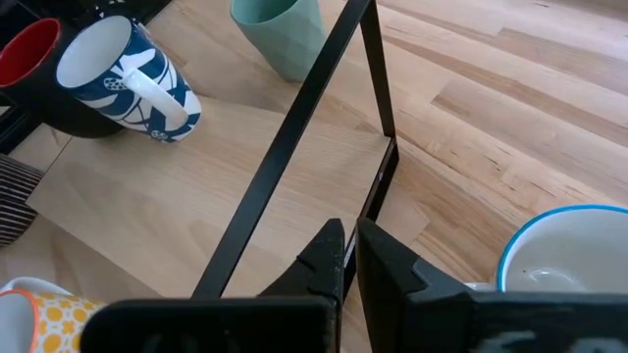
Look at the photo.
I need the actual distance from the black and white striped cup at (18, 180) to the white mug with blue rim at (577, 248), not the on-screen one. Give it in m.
about 0.610 metres
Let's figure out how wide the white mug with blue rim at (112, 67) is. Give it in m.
about 0.077 metres
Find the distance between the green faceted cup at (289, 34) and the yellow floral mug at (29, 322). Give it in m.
about 0.327 metres
